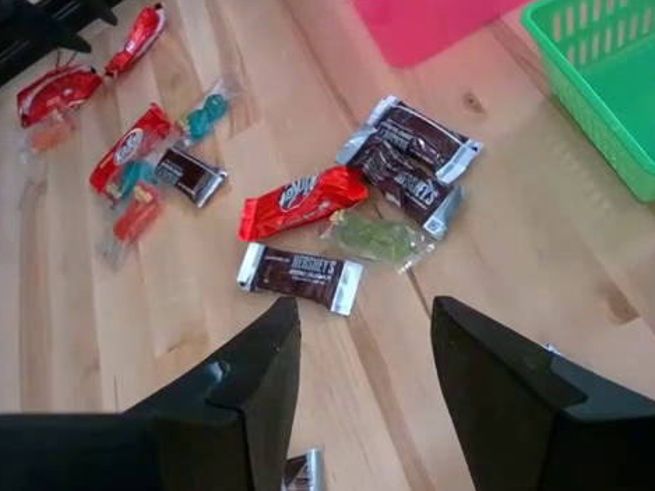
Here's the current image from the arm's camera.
the surface at x=356, y=250 depth from viewpoint ... 269 millimetres.
farther from lens, the surface at x=404, y=391 or the surface at x=354, y=20 ... The surface at x=354, y=20.
Euclidean distance the surface at x=404, y=391 to the surface at x=71, y=303 ... 268 millimetres.
nearest pick (the surface at x=71, y=303, the surface at x=552, y=303) ... The surface at x=552, y=303.
the surface at x=617, y=370 depth from viewpoint ... 200 millimetres.
Distance (the surface at x=552, y=303, the surface at x=486, y=34) ... 185 millimetres.
camera depth of the surface at x=486, y=34 ... 297 millimetres.
